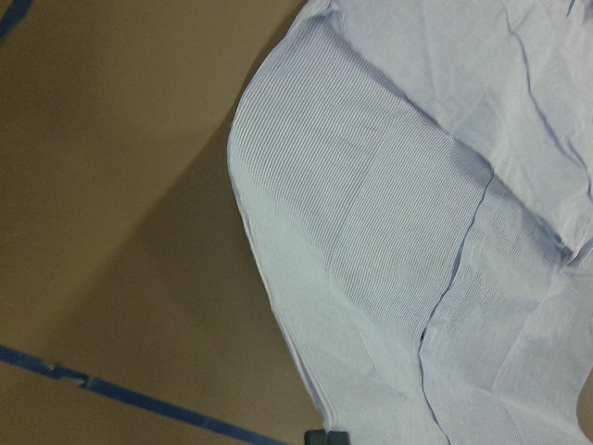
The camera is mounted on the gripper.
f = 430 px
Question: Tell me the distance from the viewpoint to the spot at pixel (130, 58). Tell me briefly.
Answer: 12.0 in from the camera.

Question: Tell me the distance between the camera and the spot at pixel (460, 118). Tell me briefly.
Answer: Looks like 16.4 in.

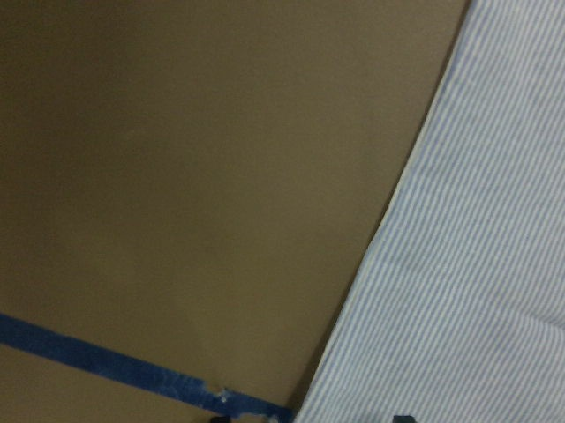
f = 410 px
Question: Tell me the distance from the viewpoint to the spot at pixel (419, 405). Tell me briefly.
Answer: 6.5 in from the camera.

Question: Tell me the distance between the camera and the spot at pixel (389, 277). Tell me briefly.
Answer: Looks like 6.2 in.

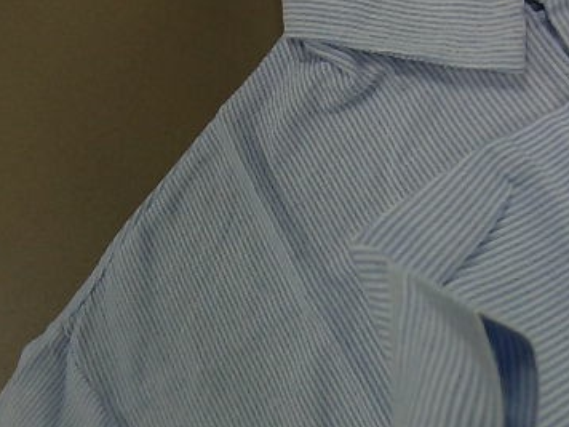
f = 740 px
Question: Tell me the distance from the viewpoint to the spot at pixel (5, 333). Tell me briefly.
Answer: 15.0 in from the camera.

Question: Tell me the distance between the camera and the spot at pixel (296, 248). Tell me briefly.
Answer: Looks like 12.4 in.

